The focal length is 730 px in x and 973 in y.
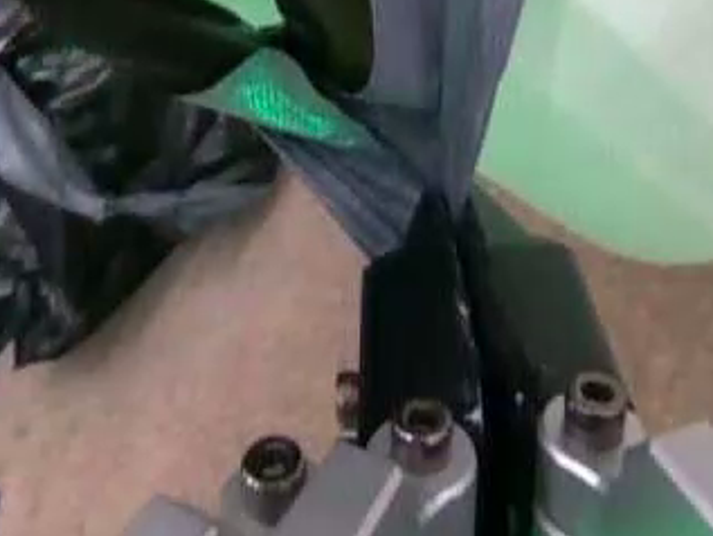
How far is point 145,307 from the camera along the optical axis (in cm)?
64.7

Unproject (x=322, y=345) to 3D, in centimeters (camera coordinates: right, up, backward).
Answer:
(-2.5, -4.2, -54.0)

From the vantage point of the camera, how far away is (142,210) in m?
0.570

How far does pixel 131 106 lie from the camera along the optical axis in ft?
1.826

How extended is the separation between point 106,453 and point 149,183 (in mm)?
172

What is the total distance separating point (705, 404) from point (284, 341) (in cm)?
29.6

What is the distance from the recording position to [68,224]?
0.569 meters

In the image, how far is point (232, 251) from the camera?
2.030ft

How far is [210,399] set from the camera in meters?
0.573

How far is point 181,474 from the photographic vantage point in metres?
0.561

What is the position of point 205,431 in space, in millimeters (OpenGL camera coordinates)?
(-114, -93, -564)

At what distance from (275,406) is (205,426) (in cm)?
6.3

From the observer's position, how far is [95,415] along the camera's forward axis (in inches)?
24.81

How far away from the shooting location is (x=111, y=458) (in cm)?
60.2

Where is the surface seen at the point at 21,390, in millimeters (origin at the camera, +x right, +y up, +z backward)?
(-314, -86, -696)
